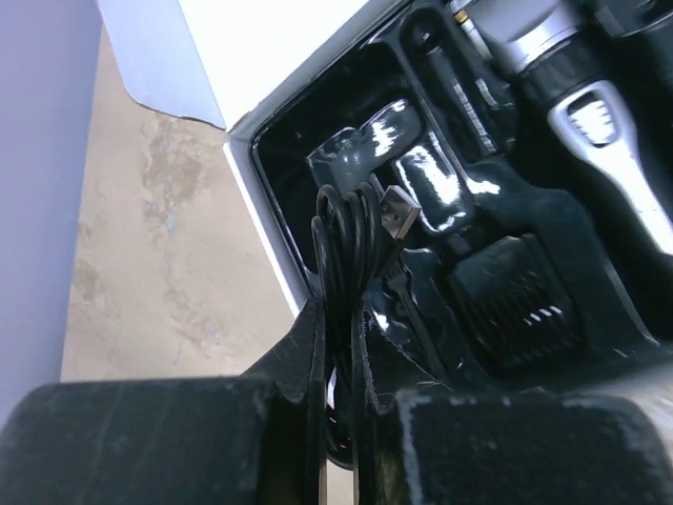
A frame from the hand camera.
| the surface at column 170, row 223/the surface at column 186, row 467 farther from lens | surface at column 170, row 223 |
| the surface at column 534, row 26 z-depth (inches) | 7 |
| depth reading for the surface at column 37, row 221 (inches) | 18 |
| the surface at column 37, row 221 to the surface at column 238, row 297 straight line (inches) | 12 |
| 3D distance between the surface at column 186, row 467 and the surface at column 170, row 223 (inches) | 15 |
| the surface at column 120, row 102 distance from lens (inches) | 16 |
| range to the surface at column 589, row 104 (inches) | 7 |
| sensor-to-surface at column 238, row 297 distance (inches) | 14 |
